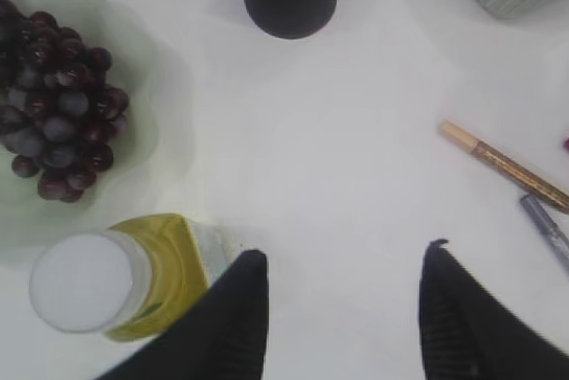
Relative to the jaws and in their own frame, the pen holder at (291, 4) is 36 millimeters left, 37 millimeters up and 288 millimeters forward.
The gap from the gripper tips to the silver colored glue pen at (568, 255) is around 339 millimeters.
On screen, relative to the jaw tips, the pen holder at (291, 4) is higher.
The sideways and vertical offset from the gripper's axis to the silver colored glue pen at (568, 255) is 178 millimeters right and 149 millimeters down.
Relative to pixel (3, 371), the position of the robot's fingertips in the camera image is higher.
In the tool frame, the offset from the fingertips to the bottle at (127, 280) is 81 millimeters left, 42 millimeters down and 62 millimeters forward.
